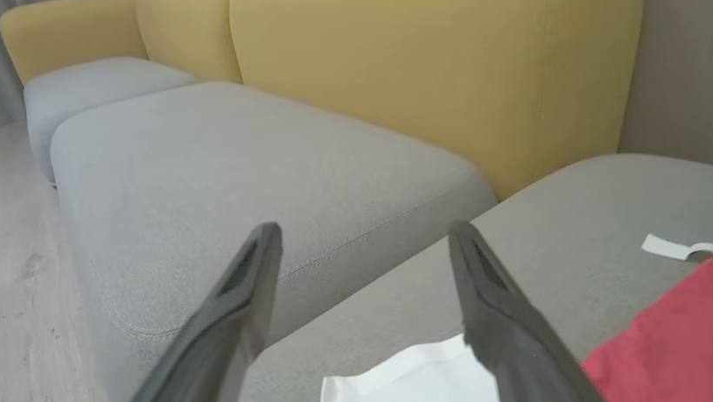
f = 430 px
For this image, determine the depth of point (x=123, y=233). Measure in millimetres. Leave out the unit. 564
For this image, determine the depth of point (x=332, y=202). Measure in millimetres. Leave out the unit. 566
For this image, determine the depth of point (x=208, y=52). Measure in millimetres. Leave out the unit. 1544
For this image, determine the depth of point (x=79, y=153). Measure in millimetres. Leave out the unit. 887
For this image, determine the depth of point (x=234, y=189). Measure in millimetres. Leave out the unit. 604
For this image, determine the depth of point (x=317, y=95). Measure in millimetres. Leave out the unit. 1077
